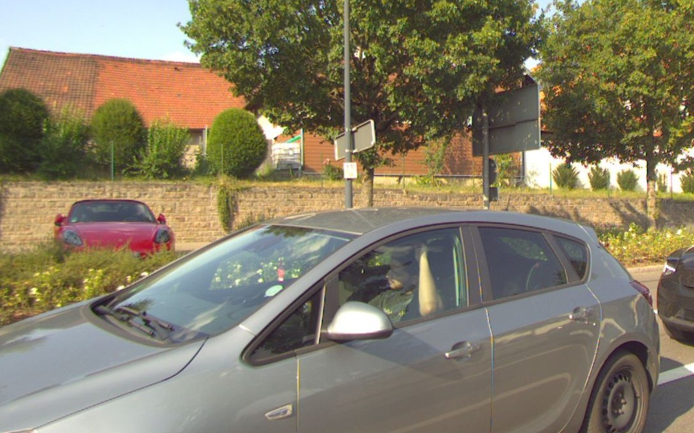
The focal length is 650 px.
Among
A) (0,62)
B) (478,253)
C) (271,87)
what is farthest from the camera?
(0,62)

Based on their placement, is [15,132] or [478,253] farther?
[15,132]

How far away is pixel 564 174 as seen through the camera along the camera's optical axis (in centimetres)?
2880

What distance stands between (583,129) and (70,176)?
16.5m

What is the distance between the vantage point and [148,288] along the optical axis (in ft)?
11.4

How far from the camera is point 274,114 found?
13.8m

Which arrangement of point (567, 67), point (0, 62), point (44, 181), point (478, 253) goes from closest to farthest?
1. point (478, 253)
2. point (567, 67)
3. point (44, 181)
4. point (0, 62)

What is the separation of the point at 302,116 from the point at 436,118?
3.02 m

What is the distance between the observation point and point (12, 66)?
40.7 meters

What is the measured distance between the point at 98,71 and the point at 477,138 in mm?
34567

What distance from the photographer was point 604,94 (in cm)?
1624

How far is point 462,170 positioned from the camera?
1108 inches

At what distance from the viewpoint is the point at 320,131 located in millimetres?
13903

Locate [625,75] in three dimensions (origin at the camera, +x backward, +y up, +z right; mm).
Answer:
(-15763, 3485, 7154)

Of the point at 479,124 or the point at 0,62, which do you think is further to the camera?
the point at 0,62

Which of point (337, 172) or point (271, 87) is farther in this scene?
point (337, 172)

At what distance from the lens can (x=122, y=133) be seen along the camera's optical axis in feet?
73.1

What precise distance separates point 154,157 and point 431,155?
10810mm

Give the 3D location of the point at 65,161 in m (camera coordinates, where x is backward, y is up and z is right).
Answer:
(-21.94, 1.70, -8.80)

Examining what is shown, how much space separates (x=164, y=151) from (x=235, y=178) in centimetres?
246

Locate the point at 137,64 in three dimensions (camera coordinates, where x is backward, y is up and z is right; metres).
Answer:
(-43.87, 9.48, -13.32)

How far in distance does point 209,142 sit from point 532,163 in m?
14.6

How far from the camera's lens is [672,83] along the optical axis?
17.8 m
